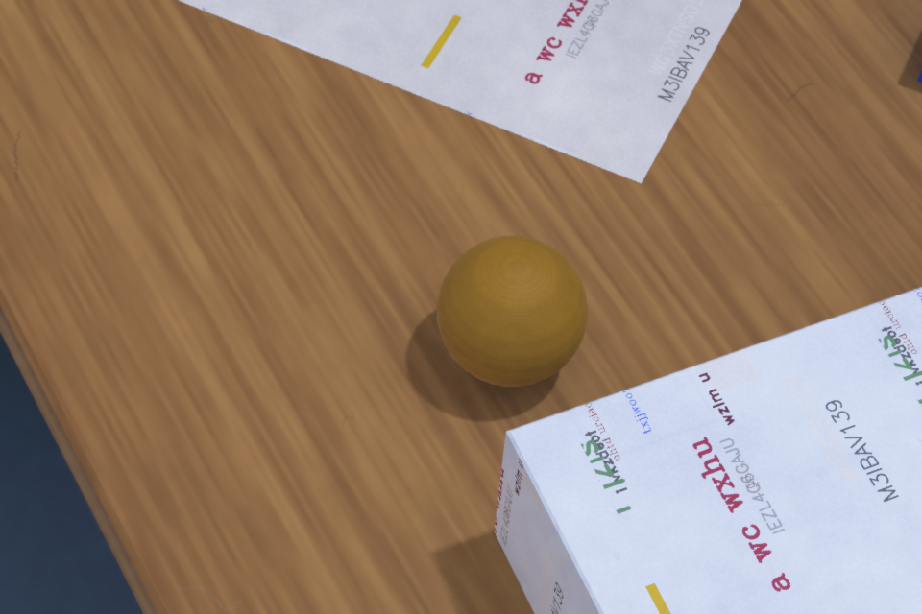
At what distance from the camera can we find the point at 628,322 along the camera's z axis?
2.050 ft

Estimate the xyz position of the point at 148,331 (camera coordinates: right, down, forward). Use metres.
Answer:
(-0.091, 0.007, 0.615)

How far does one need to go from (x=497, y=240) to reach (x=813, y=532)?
0.127 m

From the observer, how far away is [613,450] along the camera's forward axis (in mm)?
536

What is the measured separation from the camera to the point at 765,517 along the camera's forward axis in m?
0.526

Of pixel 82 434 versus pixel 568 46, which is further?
pixel 568 46

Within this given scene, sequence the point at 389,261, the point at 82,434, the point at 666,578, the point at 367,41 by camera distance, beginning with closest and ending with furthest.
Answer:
the point at 666,578
the point at 82,434
the point at 389,261
the point at 367,41

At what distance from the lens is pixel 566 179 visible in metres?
0.654

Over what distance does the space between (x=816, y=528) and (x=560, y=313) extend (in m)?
0.099

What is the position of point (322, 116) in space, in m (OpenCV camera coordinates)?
(-0.044, -0.060, 0.665)

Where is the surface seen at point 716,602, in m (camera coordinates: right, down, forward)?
(0.062, 0.072, 0.512)

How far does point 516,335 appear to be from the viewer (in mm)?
579

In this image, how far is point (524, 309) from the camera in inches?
22.75

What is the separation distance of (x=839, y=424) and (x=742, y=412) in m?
0.025

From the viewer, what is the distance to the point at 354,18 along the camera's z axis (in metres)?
0.688

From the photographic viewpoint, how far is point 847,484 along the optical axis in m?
0.533

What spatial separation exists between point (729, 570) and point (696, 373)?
5.7cm

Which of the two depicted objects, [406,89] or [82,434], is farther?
[406,89]

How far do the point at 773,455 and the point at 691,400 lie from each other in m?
0.025

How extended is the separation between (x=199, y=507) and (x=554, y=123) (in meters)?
0.174

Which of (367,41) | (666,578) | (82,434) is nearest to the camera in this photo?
(666,578)

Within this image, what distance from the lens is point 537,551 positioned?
0.546 meters
